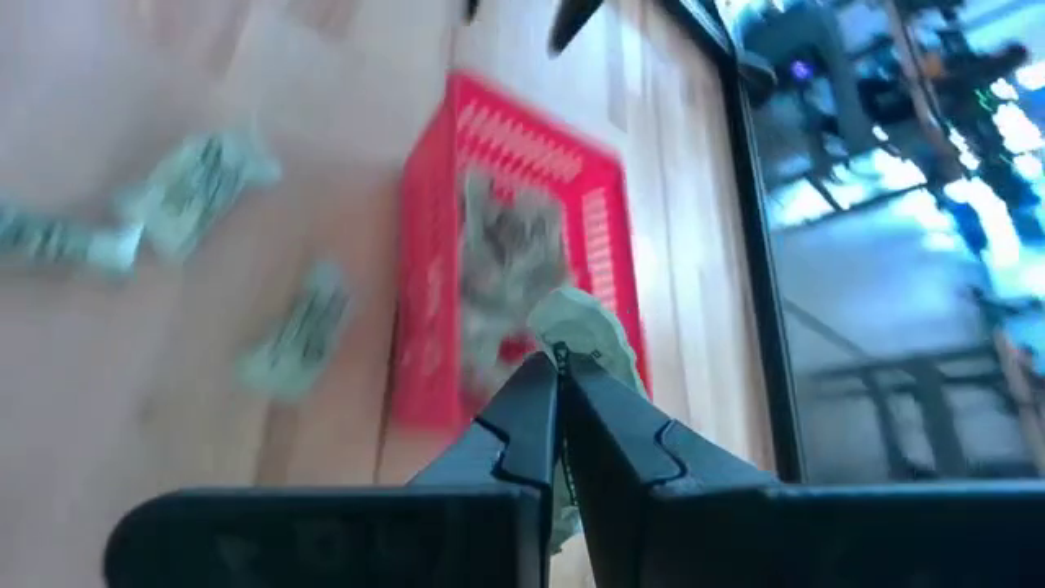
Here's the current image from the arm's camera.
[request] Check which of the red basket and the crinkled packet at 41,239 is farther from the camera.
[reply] Of the pair the red basket and the crinkled packet at 41,239, the one farther out is the red basket.
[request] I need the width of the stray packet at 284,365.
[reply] The stray packet at 284,365 has a width of 20 mm.
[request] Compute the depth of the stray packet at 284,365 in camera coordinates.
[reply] Seen from the camera, the stray packet at 284,365 lies at a depth of 181 mm.
